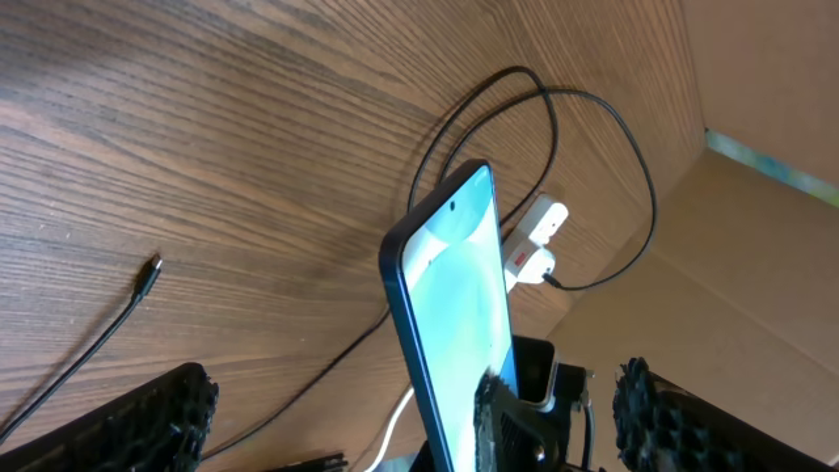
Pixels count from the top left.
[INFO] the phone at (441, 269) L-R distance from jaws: Right by 0.3 inches
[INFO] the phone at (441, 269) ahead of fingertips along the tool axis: 2.0 inches
